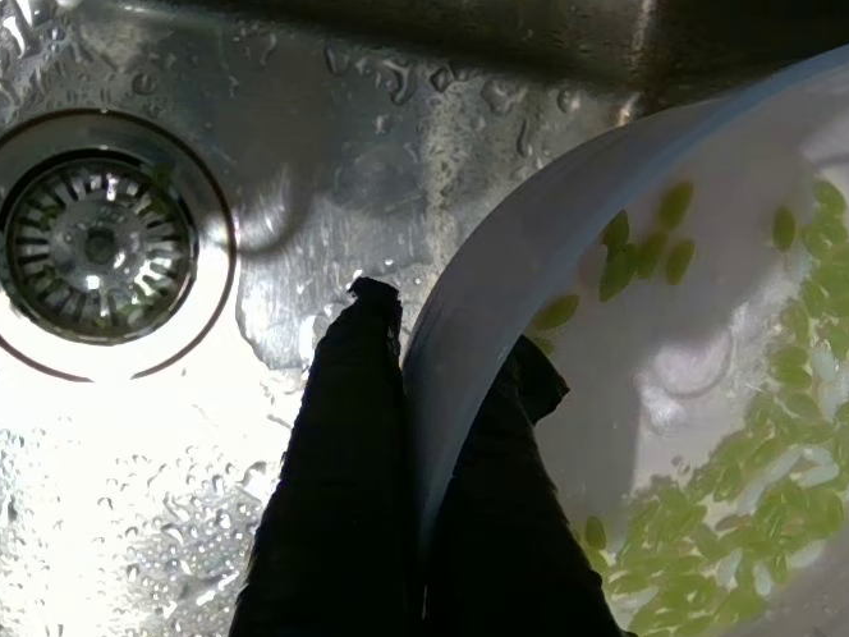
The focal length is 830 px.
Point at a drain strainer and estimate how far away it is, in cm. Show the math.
Location: (96, 251)
Opposite edges: (94, 111), (94, 377)
Span in the image = 377 - 111 = 266 px
Real span ≈ 11.4 cm
Depth = focal length × real span / span in the image = 830 × 11.4 / 266 = 35.6 cm
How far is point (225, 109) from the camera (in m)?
0.349
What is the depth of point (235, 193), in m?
0.360
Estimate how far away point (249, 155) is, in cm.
35.6
